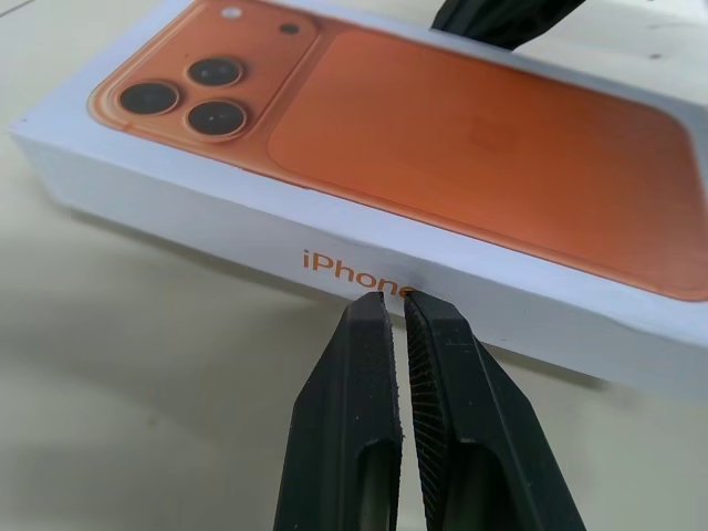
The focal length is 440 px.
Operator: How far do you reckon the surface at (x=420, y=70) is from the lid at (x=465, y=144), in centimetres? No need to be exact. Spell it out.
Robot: Three centimetres.
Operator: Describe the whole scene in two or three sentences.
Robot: A white iPhone box with a picture of an orange phone on its top lies on a pale surface. Two black gripper fingers reach in from the bottom of the view, with their tips close to the side of the box. Another dark object is partly visible at the top edge.
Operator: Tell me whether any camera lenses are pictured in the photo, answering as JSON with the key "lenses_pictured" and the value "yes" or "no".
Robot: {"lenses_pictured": "yes"}
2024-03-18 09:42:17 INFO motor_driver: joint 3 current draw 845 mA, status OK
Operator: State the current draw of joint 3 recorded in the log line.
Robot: Joint 3's current draw was 845 mA.
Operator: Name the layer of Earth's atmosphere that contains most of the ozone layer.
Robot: Most of the ozone layer is in the stratosphere.
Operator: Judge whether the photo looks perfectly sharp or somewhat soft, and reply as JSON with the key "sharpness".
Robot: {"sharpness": "somewhat soft"}
